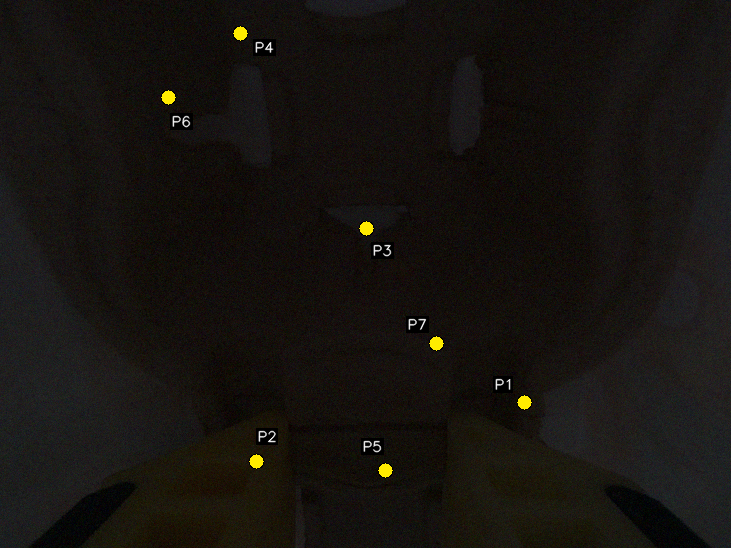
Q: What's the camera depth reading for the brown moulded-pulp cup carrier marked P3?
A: 0.104m
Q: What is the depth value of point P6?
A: 0.076m
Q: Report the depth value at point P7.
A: 0.079m
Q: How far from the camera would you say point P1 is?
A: 0.081m
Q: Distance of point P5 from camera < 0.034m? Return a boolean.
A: false
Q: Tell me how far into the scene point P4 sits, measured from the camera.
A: 0.089m
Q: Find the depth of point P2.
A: 0.070m
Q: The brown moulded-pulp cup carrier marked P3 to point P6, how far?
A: 0.048m
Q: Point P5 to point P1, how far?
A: 0.029m
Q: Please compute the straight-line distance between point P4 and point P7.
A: 0.072m
